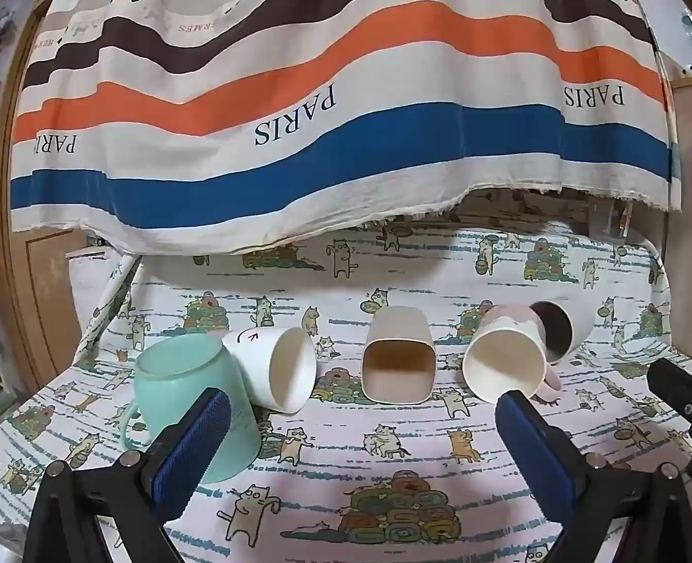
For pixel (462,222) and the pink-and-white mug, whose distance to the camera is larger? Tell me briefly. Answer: Comparing pixel (462,222) with the pink-and-white mug, the object at greater depth is pixel (462,222).
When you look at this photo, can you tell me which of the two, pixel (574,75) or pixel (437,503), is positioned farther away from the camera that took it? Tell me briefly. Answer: Of the pair pixel (574,75) and pixel (437,503), the one farther out is pixel (574,75).
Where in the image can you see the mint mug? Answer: (176,385)
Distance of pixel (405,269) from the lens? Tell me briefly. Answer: The z-distance from the camera to pixel (405,269) is 404 mm.
